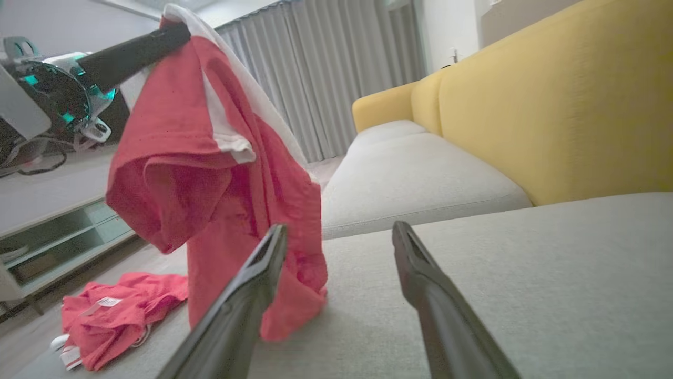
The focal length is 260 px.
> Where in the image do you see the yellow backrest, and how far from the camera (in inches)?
(x=552, y=106), 19.3 in
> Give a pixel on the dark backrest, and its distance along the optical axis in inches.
I can't find the dark backrest in this picture.
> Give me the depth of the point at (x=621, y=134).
From the lens, the point at (x=621, y=134) is about 17.1 in away.
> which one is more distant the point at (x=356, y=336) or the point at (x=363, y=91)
Checking the point at (x=356, y=336) against the point at (x=363, y=91), the farther from the camera turns out to be the point at (x=363, y=91).
